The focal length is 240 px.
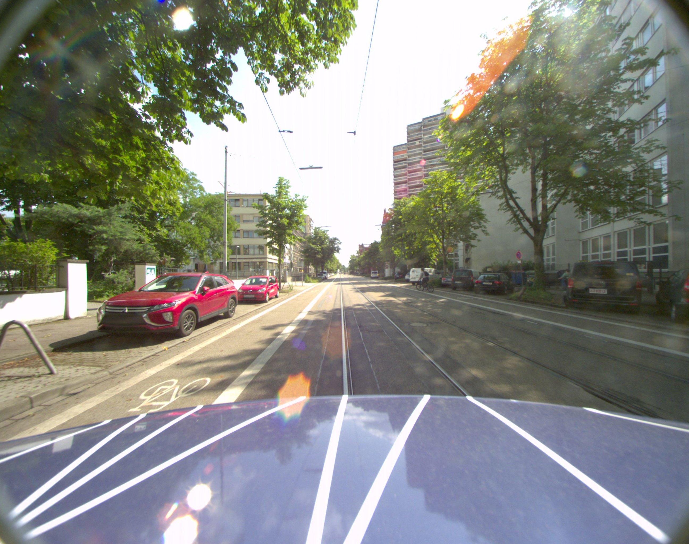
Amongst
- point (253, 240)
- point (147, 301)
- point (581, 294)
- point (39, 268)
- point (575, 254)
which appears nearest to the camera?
point (147, 301)

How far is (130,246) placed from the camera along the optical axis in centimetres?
1472

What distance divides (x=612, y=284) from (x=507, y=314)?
11.3 ft

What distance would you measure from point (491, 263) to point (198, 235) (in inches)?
1384

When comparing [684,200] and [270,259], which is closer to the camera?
[684,200]

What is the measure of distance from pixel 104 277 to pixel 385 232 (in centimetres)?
3395

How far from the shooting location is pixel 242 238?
59.5 m

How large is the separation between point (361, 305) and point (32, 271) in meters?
11.5

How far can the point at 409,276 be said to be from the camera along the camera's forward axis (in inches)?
1390

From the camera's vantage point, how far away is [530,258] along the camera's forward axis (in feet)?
99.7

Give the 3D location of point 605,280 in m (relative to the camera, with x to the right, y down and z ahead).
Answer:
(9.15, 0.20, 8.52)

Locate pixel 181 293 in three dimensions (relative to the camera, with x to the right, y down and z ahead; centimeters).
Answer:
(-537, 60, 788)

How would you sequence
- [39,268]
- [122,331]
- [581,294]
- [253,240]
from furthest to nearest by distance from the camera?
1. [253,240]
2. [581,294]
3. [39,268]
4. [122,331]

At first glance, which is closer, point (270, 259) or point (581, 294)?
point (581, 294)

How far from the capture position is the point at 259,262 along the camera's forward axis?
199ft

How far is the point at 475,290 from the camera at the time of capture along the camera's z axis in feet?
51.8

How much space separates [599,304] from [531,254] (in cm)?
2621

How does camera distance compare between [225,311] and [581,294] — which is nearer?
[225,311]

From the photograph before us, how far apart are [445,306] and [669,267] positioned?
13313mm

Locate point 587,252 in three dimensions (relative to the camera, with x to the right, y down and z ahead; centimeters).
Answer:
(2261, -209, 2268)

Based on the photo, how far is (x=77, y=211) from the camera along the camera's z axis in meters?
14.4

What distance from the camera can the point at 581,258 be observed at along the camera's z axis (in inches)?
901

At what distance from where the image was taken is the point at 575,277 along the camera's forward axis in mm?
9156
